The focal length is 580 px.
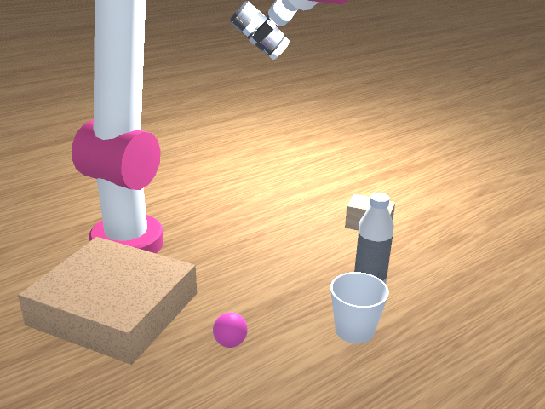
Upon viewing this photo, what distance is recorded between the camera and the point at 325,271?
3.326 feet

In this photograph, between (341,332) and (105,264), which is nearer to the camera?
(341,332)

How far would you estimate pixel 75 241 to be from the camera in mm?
1082

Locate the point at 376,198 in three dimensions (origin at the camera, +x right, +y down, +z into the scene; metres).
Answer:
(0.163, -0.010, 0.913)

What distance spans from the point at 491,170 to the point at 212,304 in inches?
31.53

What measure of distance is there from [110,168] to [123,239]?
14.8cm

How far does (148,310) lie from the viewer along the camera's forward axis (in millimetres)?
824

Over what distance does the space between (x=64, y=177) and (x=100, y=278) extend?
50.0cm

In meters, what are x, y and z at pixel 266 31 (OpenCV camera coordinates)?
(-0.011, -0.357, 1.206)

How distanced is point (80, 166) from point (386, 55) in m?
1.605

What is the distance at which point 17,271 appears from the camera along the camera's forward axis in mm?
997

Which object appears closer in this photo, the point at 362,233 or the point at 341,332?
the point at 341,332

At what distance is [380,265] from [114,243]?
0.441 meters

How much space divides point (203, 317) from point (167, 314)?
5.9 centimetres

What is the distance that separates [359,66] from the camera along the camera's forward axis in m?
2.139

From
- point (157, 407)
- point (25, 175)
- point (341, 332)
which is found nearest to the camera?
point (157, 407)

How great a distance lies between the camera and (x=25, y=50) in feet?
7.387

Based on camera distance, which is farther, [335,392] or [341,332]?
[341,332]

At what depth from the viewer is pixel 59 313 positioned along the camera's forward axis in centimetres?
82.7

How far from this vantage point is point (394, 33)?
8.598ft

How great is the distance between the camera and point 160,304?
33.37 inches

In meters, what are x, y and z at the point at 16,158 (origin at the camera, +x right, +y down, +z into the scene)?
(-0.611, -0.109, 1.392)

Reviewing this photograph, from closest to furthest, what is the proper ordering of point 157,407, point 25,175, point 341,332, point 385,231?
point 157,407 → point 341,332 → point 385,231 → point 25,175
